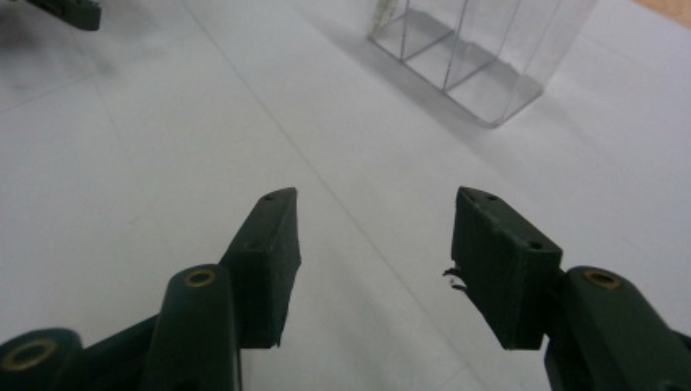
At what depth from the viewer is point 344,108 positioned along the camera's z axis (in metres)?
0.239

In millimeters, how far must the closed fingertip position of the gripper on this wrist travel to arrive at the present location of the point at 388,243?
80

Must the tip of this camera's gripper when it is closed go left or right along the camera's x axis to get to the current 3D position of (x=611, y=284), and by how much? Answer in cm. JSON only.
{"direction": "right", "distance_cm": 4.0}

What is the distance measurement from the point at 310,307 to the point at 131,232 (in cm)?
11.1

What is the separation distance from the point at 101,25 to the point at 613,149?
397 mm

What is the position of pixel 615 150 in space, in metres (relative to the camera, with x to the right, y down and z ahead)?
(0.164, -0.027, 0.214)

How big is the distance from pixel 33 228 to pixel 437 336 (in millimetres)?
229

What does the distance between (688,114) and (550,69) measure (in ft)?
0.324

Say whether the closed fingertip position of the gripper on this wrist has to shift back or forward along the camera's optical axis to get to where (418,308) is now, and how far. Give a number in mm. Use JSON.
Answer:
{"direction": "forward", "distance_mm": 59}

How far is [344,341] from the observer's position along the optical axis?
0.165m

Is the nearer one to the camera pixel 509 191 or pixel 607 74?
pixel 509 191

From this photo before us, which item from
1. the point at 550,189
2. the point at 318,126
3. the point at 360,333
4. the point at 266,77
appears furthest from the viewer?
the point at 266,77

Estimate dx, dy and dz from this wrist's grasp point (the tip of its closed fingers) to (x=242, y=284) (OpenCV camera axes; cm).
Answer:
(-3.0, 1.2, -4.0)

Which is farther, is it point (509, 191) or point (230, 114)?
point (230, 114)

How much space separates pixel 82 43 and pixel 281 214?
310mm

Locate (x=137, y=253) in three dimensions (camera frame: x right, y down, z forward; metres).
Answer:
(-0.112, 0.032, 0.191)

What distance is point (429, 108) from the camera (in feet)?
0.775

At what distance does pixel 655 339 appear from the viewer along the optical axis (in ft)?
0.173

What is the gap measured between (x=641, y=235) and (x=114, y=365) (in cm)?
23.3

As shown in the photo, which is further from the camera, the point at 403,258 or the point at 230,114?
the point at 230,114

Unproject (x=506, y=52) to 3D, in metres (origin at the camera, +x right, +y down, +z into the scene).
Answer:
(0.082, -0.072, 0.180)

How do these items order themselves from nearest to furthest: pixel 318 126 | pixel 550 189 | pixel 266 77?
pixel 550 189 → pixel 318 126 → pixel 266 77

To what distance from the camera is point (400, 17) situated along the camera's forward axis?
270mm

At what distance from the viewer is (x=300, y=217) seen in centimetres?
19.8

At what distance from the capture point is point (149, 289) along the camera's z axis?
0.181 metres

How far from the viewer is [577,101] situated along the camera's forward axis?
9.24 inches

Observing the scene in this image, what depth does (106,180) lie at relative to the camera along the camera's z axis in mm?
217
